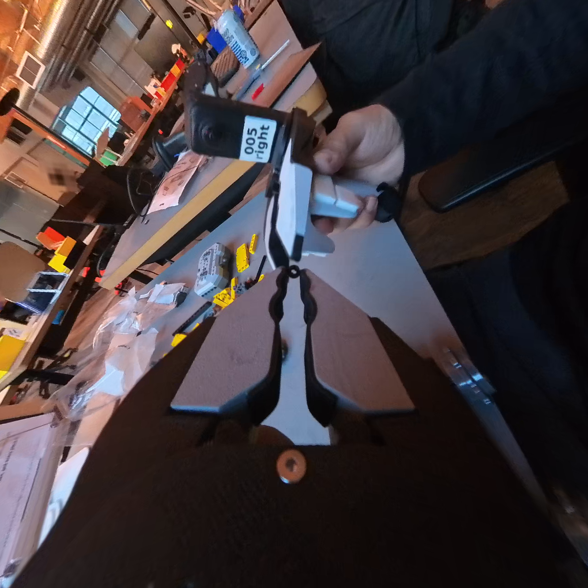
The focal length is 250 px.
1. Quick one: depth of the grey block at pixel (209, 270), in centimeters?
42.0 centimeters
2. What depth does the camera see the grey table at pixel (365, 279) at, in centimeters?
26.4 centimeters
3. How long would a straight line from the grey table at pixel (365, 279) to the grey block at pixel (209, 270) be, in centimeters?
27.1 centimeters
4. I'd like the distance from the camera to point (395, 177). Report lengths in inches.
9.4 inches
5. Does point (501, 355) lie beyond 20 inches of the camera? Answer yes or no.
no
